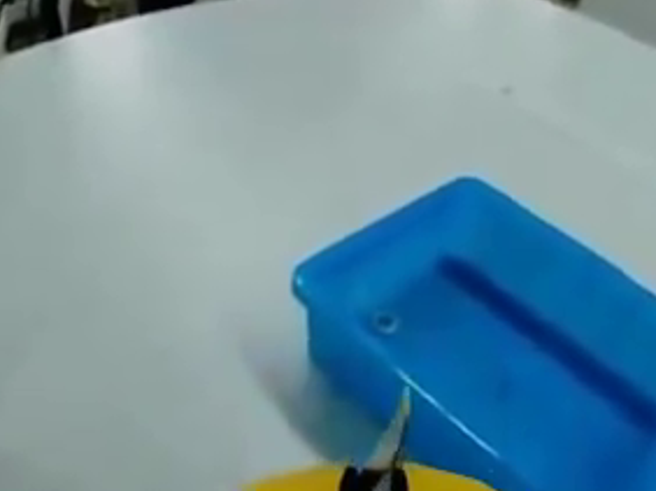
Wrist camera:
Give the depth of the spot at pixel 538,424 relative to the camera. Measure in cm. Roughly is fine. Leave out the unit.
20
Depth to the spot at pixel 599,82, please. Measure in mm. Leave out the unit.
527
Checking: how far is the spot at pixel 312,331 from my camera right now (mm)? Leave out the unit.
200
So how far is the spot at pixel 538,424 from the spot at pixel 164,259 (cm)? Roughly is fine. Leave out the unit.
21
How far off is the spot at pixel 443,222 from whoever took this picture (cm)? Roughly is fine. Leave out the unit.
25
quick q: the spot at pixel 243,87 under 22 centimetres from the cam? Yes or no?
no
